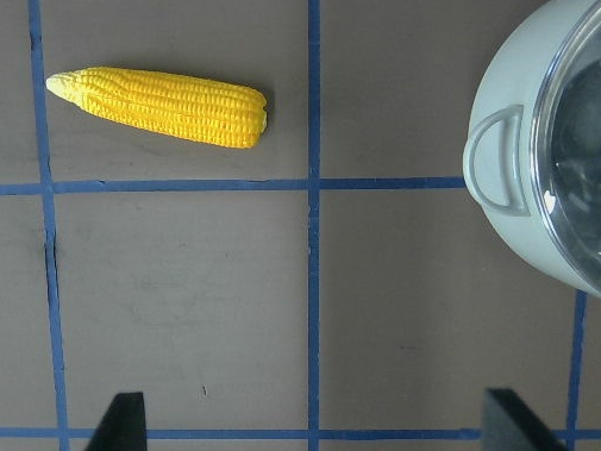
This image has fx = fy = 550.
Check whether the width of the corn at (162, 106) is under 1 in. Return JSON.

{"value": false}

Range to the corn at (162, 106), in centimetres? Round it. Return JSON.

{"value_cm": 44}

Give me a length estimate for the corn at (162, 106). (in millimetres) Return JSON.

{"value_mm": 186}

